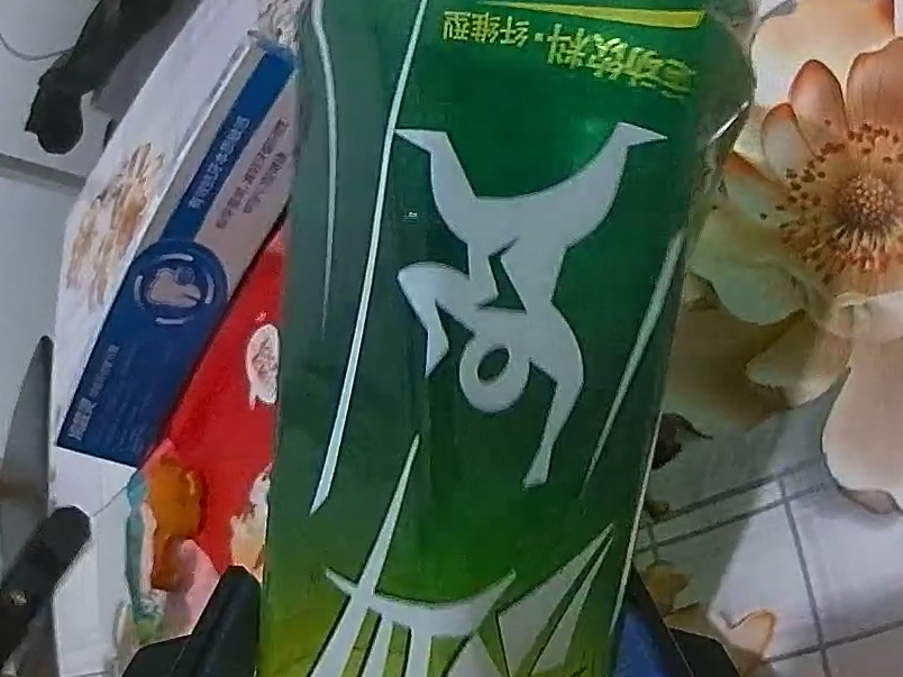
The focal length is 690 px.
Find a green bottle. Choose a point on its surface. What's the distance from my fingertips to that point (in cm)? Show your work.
Where the fingertips would meet: at (442, 600), depth: about 12.9 cm
Green bottle: at (526, 25), depth: about 6.8 cm
Ahead = object depth - fingertip depth = 6.8 - 12.9 = -6.1 cm
Right of the fingertips: about 0.9 cm
Down from the fingertips: about -7.9 cm
Distance = sqrt(ahead^2 + right^2 + down^2) = sqrt((-6.1)^2 + 0.9^2 + (-7.9)^2) = 10.0 cm
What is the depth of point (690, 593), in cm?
12.1
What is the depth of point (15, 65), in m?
1.188
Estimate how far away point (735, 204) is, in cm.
12.5
